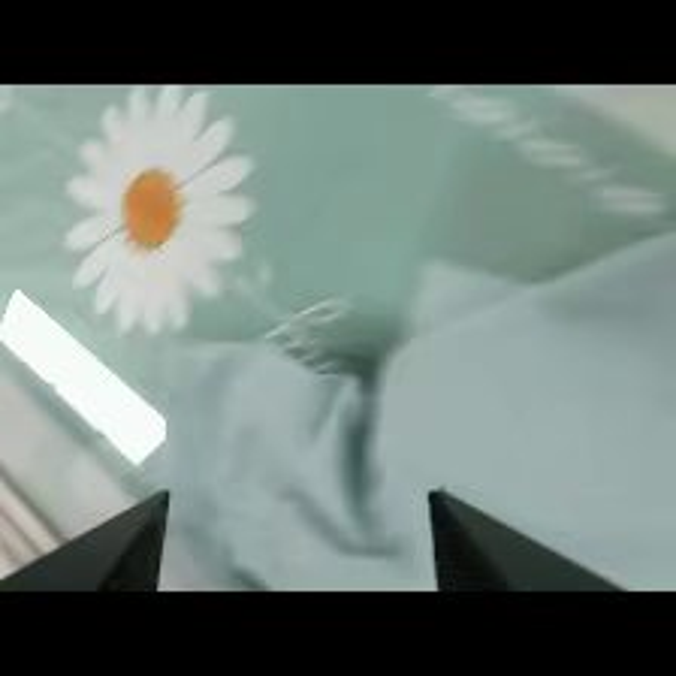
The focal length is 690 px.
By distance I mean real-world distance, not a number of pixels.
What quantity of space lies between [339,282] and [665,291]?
0.131 meters

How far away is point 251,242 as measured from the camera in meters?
0.337

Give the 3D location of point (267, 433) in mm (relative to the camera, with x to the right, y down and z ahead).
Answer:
(-13, 29, 346)

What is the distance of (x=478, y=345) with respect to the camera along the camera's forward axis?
0.939 feet

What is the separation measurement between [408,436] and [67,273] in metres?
0.225

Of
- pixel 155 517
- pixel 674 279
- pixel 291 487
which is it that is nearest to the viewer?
pixel 155 517

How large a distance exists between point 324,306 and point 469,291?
0.068 m

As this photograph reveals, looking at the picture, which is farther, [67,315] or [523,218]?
[67,315]

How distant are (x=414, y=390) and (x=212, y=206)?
0.137 meters

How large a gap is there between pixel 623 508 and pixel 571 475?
0.071ft

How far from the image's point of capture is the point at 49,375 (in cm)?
42.4

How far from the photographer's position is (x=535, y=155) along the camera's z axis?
26.5 cm

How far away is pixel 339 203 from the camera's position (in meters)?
0.310

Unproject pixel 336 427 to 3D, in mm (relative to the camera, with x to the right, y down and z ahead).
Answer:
(20, 24, 325)

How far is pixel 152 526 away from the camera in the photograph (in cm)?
17.4

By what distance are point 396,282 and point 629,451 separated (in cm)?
11.4

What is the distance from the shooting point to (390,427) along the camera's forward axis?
0.312m

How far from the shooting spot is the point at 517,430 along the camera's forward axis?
283 millimetres

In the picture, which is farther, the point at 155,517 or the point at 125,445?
the point at 125,445

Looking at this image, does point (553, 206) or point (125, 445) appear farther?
point (125, 445)

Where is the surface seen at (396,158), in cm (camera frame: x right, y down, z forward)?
(4.4, -9.2, 29.4)

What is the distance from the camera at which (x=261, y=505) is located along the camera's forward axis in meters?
0.353

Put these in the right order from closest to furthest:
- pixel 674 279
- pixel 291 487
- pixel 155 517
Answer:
pixel 155 517 < pixel 674 279 < pixel 291 487
